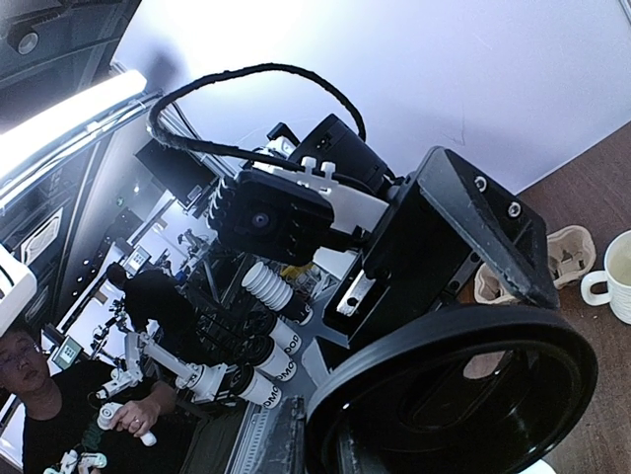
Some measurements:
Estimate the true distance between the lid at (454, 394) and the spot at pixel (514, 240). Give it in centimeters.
7.4 centimeters
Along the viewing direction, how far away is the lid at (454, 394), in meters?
0.093 meters
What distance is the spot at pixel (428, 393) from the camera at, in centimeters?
9.1 centimeters
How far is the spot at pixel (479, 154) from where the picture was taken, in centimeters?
68.1 centimeters
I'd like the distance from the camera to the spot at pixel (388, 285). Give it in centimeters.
16.7 centimeters
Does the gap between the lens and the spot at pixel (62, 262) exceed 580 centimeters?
No
